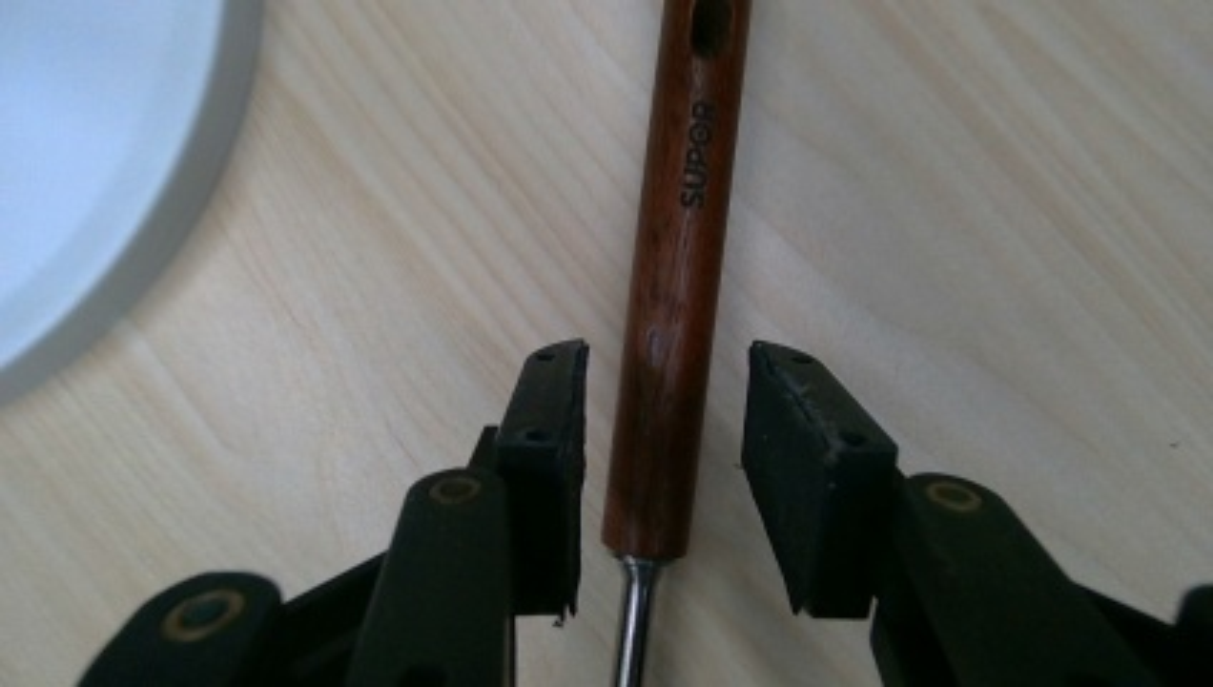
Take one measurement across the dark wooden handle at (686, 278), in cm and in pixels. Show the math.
Physical size ≈ 1.7 cm
Edge pixels: (634, 272), (719, 282)
Size in pixels = sqrt((719 - 634)^2 + (282 - 272)^2) = 86 px
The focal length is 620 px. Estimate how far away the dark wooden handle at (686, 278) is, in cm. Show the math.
Distance from the camera = focal length * physical size / size in pixels = 620 * 1.7 / 86 = 12.3 cm
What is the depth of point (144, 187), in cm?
13.0
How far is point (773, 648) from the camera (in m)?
0.134
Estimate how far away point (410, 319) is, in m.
0.139
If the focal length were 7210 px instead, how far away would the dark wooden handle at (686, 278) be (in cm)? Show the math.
Distance from the camera = focal length * physical size / size in pixels = 7210 * 1.7 / 86 = 142.5 cm
